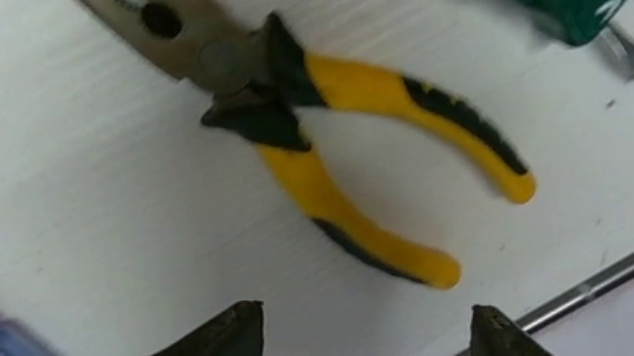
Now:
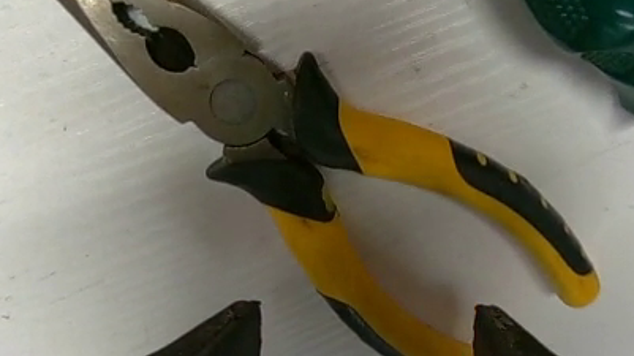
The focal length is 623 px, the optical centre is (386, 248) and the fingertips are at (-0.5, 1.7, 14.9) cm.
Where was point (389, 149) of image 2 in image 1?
[351, 86]
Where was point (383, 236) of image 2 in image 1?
[353, 160]
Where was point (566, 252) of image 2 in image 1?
[505, 157]
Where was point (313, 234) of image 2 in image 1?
[296, 165]
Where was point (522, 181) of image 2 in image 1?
[460, 103]
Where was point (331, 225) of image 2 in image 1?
[309, 155]
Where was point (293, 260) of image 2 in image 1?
[281, 189]
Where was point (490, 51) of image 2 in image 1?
out of view
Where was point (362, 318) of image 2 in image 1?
[346, 234]
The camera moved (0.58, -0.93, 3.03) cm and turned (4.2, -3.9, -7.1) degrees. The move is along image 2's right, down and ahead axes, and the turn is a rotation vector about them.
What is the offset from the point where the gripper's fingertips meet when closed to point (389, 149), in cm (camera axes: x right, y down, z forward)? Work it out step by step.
In image 1: (351, 86)
Lens distortion: small
With the camera's turn undone = (351, 86) rotated by (-4.2, 3.9, 7.1) degrees = (411, 133)
Disparity in x = 411 - 389 = 22 px
Pixels from centre = 411 - 386 = 25 px
Depth = (focal length × move right - pixels from centre × move ahead) / disparity = (623 × 0.58 - 25 × 3.03) / 22 = (361.34 - 75.75) / 22 = 285.59 / 22 = 13.0 cm
Right of the camera = (x - centre x) × depth / focal length = (389 - 386) × 13.0 / 623 = 0.1 cm
Down from the camera = (y - centre y) × depth / focal length = (149 - 248) × 13.0 / 623 = -2.1 cm
From the fingertips = (right, down, depth) - fingertips = (0.1, -2.1, 13.0) - (-0.5, 1.7, 14.9) = (0.6, -3.8, -1.9) cm
Between the fingers? no
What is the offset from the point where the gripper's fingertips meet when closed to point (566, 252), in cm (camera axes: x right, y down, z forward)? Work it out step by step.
In image 1: (505, 157)
Lens distortion: small
With the camera's turn undone = (505, 157) rotated by (-4.2, 3.9, 7.1) degrees = (556, 220)
Disparity in y = 220 - 252 = -32 px
Pixels from centre = 220 - 248 = -28 px
Depth = (focal length × move down - pixels from centre × move ahead) / disparity = (623 × (-0.93) - (-28) × 3.03) / (-32) = (-579.39 - (-84.84)) / (-32) = -494.55 / (-32) = 15.5 cm
Right of the camera = (x - centre x) × depth / focal length = (566 - 386) × 15.5 / 623 = 4.5 cm
Down from the camera = (y - centre y) × depth / focal length = (252 - 248) × 15.5 / 623 = 0.1 cm
From the fingertips = (right, down, depth) - fingertips = (4.5, 0.1, 15.5) - (-0.5, 1.7, 14.9) = (5.0, -1.6, 0.6) cm
Between the fingers? no
